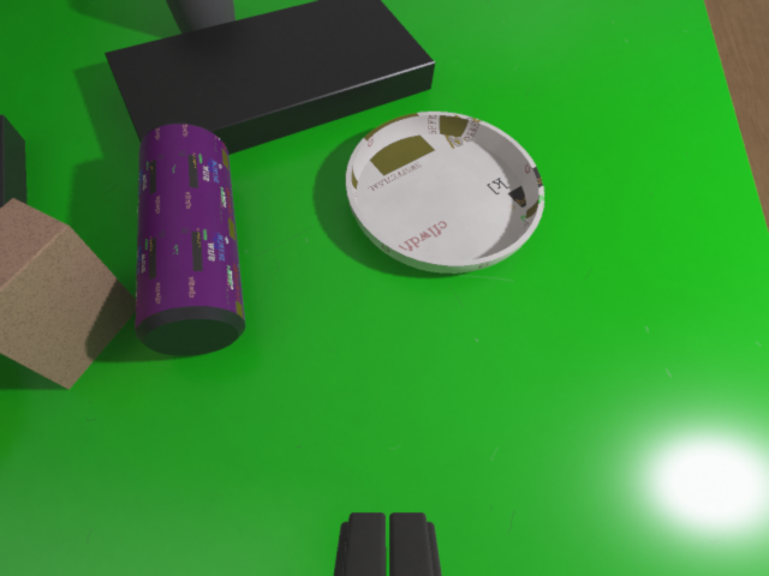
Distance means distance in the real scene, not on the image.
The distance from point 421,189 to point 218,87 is 0.163 m.
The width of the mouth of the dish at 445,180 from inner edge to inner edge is 0.126 m.
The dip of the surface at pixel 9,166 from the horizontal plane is 88 deg.
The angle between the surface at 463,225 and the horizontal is 0 deg.
